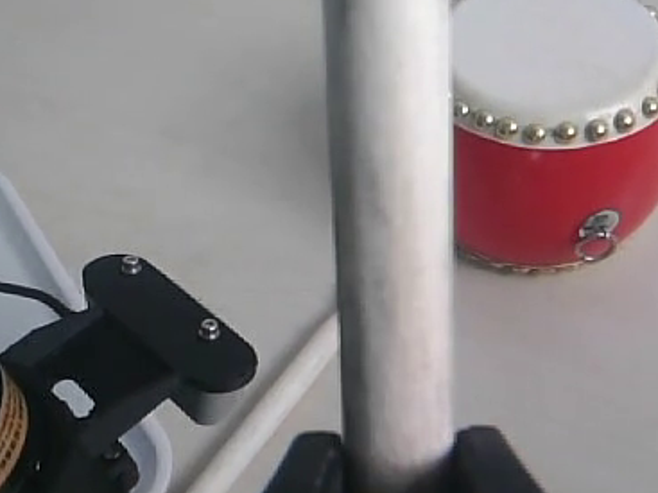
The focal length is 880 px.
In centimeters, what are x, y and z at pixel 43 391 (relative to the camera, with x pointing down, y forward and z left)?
(4.6, 28.7, 9.0)

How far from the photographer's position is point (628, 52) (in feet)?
1.286

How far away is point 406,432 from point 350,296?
0.017m

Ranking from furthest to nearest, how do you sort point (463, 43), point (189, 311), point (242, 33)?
point (242, 33)
point (463, 43)
point (189, 311)

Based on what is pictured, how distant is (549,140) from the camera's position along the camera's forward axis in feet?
1.228

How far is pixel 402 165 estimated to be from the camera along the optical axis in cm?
9.4

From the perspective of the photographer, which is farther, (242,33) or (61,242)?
(242,33)

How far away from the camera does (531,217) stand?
40.1 cm

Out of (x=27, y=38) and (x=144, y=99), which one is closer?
(x=144, y=99)

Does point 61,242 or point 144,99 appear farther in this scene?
point 144,99

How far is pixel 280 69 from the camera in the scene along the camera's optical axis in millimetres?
579

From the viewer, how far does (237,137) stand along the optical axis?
54.0 centimetres

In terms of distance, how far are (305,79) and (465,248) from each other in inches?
7.15

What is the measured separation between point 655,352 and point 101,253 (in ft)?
0.961

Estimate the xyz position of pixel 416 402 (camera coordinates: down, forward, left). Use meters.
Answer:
(0.018, 0.100, -0.010)

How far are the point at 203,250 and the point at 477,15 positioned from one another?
0.190 m

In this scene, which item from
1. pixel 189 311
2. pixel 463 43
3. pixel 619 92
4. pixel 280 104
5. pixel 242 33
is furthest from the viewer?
pixel 242 33

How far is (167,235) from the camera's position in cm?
49.4

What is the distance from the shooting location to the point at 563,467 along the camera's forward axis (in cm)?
38.0

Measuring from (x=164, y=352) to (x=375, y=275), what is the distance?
210 millimetres

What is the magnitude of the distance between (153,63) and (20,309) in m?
0.202

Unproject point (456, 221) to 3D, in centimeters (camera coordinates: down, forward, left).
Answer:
(-1.2, 42.9, -6.2)

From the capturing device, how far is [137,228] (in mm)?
499
